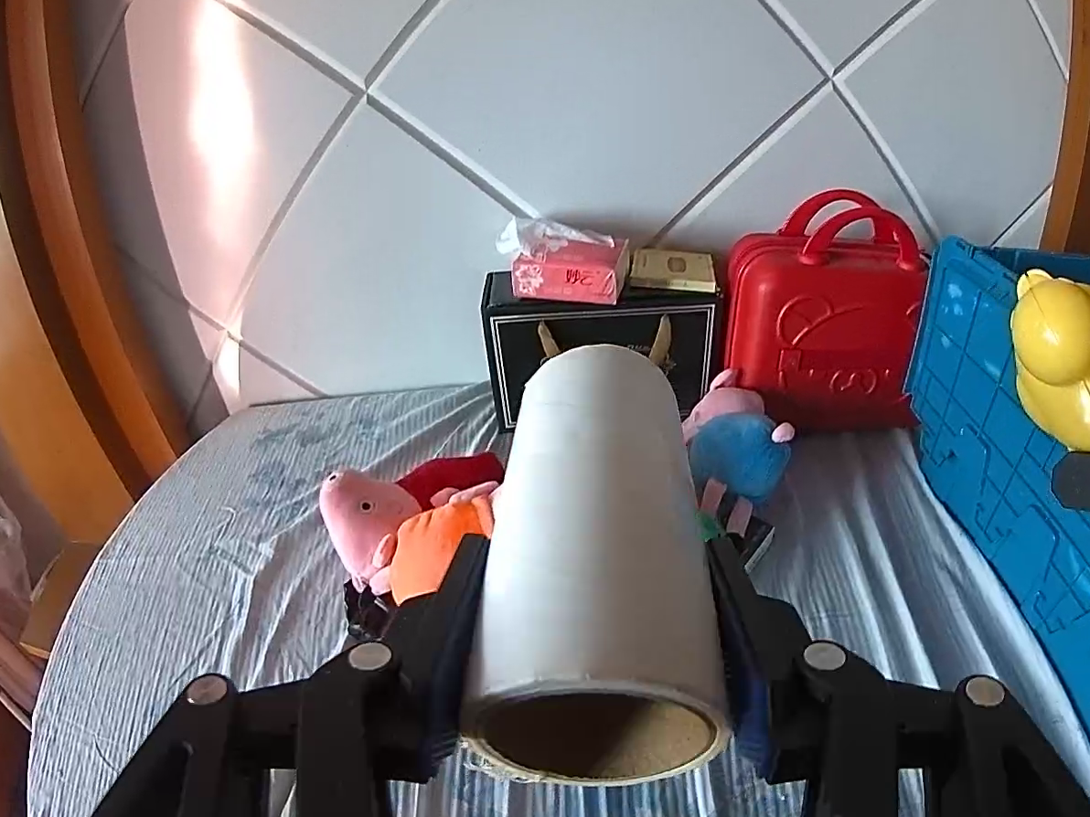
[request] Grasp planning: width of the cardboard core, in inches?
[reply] approx. 1.6in
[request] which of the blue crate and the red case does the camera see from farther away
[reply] the red case
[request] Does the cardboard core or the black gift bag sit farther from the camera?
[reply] the black gift bag
